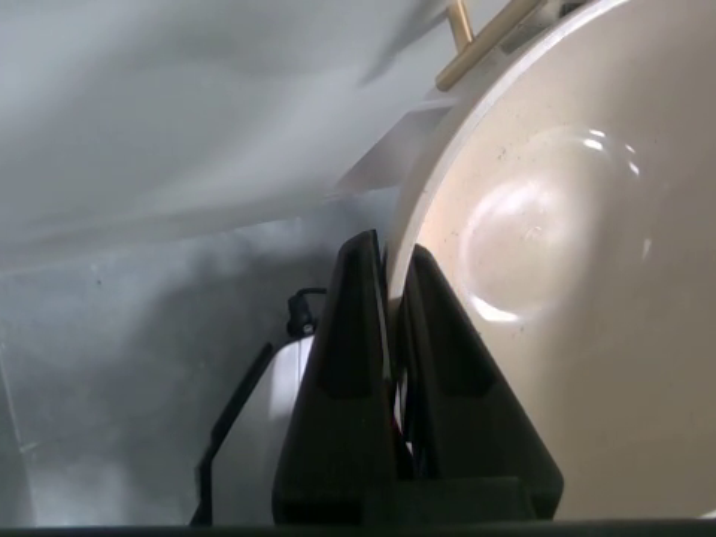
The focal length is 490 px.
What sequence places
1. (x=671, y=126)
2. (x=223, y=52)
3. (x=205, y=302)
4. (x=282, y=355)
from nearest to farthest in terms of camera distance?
(x=671, y=126) < (x=223, y=52) < (x=282, y=355) < (x=205, y=302)

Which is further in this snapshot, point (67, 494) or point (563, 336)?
point (67, 494)

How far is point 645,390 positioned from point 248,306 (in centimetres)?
63.5

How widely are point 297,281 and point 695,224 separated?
2.148ft

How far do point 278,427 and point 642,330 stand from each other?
0.42 meters

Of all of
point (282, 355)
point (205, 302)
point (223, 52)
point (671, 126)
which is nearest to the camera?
point (671, 126)

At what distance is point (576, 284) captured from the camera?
0.19 m

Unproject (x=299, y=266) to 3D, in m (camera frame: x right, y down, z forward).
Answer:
(-0.096, -0.002, 0.794)

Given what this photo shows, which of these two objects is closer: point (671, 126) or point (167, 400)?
point (671, 126)

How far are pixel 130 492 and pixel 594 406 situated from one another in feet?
2.29

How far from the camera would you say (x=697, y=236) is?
180mm

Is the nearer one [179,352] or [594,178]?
[594,178]

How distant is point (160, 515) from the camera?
0.70 m

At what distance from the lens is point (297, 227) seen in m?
0.80

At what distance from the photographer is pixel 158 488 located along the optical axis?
0.69 meters

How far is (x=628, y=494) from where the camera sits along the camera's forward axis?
171 mm

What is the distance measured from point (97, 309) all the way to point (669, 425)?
2.265ft

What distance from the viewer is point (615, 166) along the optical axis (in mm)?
175

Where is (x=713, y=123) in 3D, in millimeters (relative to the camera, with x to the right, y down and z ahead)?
(117, -48, 161)

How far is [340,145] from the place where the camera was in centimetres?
46.5

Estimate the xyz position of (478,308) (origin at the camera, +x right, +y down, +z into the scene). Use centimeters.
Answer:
(4.5, 1.5, 18.1)

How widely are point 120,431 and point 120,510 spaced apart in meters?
0.11

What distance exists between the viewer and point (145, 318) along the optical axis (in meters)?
0.70
